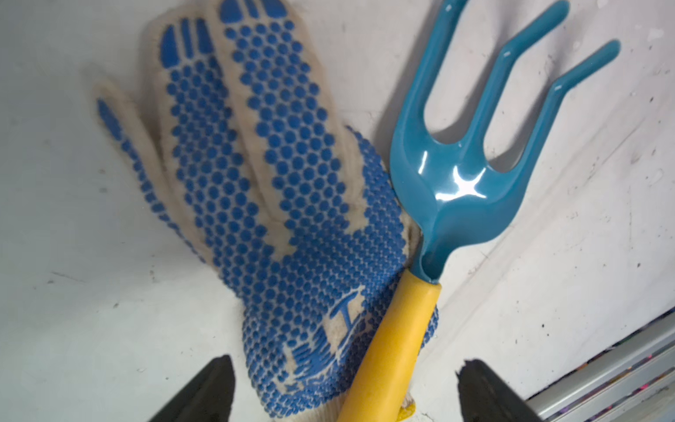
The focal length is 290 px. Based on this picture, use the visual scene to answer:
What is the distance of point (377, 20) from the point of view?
0.350ft

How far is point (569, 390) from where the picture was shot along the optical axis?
8.30 inches

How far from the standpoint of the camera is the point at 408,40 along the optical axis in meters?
0.111

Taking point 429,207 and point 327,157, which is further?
point 429,207

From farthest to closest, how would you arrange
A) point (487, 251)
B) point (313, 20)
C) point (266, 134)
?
point (487, 251)
point (313, 20)
point (266, 134)

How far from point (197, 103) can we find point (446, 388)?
195 mm

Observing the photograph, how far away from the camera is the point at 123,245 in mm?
119

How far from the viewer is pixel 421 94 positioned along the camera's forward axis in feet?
0.378

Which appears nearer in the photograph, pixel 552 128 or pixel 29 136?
pixel 29 136

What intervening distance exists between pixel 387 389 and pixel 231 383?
0.063m

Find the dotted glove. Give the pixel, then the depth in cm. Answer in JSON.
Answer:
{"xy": [284, 204], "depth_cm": 9.0}

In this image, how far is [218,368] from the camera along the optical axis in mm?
88

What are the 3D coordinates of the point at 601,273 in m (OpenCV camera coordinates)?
(0.163, 0.036, 0.174)

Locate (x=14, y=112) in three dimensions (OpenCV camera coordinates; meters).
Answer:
(-0.103, -0.030, 0.098)

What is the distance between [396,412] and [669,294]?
0.218 m

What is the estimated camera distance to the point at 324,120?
8.8 centimetres

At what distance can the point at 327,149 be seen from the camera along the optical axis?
89mm
